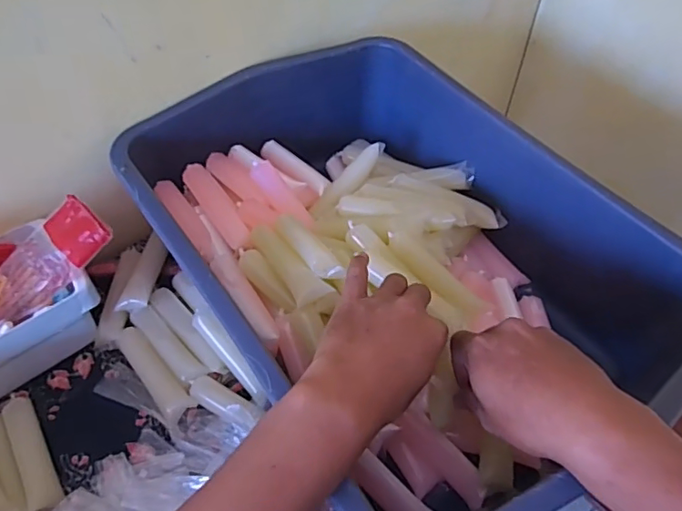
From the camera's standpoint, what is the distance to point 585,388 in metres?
0.339

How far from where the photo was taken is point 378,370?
346mm

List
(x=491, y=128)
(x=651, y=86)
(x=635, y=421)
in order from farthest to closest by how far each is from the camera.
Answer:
(x=651, y=86) > (x=491, y=128) > (x=635, y=421)

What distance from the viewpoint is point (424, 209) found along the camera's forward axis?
541 mm

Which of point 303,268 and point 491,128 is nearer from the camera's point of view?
point 303,268

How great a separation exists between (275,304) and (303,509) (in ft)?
0.700

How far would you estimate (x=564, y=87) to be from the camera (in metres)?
0.991

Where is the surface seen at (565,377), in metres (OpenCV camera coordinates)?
(0.138, 0.075, 0.344)

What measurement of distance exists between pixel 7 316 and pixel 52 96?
0.200 m

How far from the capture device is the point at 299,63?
2.009 feet

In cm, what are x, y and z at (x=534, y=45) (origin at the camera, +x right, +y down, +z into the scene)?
(33.7, -36.9, 98.1)

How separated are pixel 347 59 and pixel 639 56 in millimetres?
536

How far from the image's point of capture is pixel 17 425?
18.84 inches

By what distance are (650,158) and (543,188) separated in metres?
0.564

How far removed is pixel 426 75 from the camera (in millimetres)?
612

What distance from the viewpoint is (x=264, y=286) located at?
19.62 inches

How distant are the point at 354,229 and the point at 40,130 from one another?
297 mm

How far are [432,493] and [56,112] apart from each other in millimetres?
467

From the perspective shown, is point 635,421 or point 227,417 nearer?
point 635,421

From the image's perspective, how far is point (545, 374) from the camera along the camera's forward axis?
0.349 meters

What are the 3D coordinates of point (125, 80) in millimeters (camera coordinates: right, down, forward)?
(-206, -167, 516)

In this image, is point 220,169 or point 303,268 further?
point 220,169

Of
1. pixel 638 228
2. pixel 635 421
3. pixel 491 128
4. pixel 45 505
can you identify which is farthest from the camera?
pixel 491 128
